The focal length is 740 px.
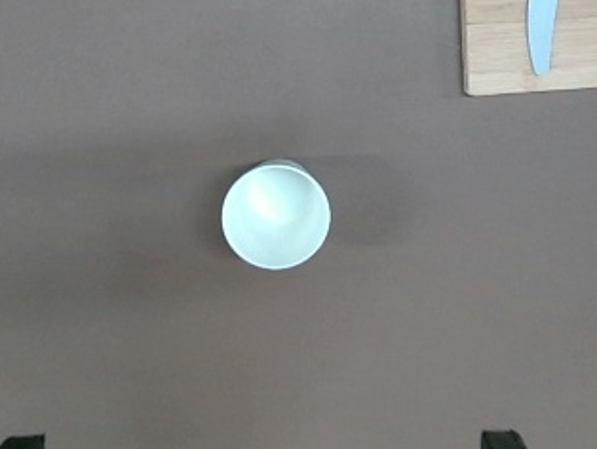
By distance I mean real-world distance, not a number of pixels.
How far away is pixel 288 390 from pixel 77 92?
308 mm

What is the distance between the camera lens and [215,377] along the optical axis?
0.647m

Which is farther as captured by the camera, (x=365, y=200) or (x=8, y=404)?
(x=8, y=404)

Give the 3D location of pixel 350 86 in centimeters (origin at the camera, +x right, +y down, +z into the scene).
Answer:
(4.2, -11.0, 58.0)

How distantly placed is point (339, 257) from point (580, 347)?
0.734 ft

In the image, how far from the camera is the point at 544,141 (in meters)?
0.589

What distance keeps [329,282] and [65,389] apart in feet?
0.816

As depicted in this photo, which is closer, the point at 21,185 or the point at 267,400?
the point at 21,185

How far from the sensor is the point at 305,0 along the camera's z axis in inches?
22.16

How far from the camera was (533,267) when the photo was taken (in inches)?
24.29

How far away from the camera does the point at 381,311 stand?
24.76 inches

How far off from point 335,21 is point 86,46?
0.197 m

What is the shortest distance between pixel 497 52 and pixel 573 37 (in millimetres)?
60

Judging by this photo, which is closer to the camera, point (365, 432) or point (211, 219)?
point (211, 219)

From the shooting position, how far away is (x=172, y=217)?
61.0 centimetres

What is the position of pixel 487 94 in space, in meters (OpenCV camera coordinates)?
(0.148, -0.102, 0.566)

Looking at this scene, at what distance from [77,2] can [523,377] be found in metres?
0.485

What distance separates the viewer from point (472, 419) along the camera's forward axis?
65.4cm

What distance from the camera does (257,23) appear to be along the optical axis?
22.37 inches

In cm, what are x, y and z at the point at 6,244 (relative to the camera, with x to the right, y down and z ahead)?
(-24.3, 1.6, 61.8)

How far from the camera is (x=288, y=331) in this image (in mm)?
635
